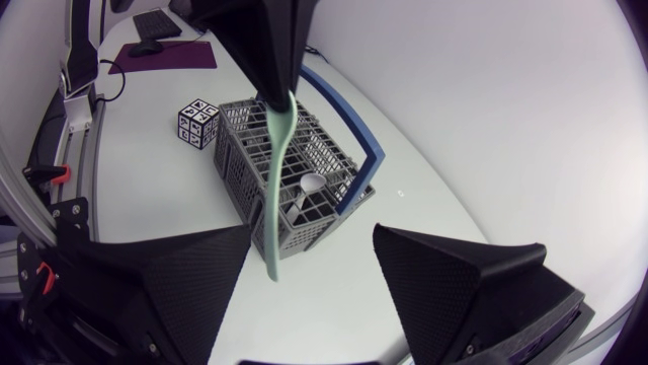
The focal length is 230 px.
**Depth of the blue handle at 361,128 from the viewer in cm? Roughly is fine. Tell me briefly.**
Somewhere near 22 centimeters.

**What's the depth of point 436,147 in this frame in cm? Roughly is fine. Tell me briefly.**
Depth: 71 centimeters.

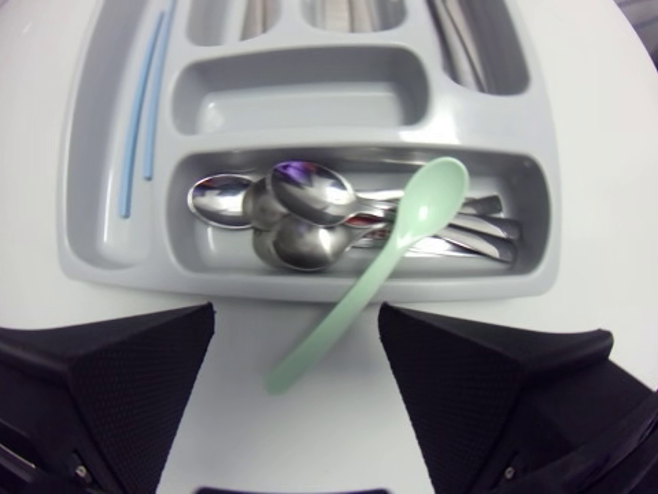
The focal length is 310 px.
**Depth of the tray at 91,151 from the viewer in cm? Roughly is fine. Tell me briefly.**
Somewhere near 15 centimeters.

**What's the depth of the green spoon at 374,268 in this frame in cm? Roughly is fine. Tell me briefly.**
Depth: 13 centimeters.

